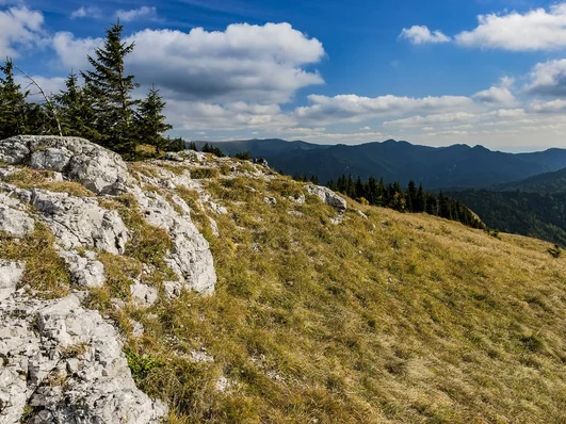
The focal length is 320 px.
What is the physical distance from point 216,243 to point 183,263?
325 centimetres

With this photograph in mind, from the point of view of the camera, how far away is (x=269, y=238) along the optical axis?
1772cm

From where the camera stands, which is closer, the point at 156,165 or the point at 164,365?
the point at 164,365

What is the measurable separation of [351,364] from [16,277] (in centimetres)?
974

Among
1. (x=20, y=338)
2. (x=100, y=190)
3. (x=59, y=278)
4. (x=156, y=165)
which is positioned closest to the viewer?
(x=20, y=338)

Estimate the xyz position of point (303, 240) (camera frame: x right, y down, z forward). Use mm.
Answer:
(1212, 1685, 18852)

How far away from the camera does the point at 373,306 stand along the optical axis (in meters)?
14.9

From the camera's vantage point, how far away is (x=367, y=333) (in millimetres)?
12745

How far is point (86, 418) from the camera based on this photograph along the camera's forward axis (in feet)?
18.5

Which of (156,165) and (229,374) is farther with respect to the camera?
(156,165)

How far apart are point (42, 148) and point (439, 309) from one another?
65.3ft

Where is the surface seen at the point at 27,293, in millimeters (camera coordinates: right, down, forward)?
(-5871, 1876, 7437)

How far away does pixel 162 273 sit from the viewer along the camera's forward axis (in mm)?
10614

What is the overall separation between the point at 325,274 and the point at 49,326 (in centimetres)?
1200

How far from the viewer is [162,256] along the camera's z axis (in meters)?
11.2

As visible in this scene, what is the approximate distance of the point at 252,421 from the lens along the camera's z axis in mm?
6909

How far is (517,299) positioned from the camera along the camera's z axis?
18.1 m

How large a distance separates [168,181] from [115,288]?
9905 mm

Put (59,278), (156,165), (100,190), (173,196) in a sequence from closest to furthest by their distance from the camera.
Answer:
(59,278) → (100,190) → (173,196) → (156,165)

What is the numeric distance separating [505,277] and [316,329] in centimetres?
1566

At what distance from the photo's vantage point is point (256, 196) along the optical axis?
71.9 ft

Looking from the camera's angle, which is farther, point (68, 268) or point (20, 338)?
point (68, 268)

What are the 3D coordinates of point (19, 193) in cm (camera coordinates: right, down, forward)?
(-839, -59, 1034)
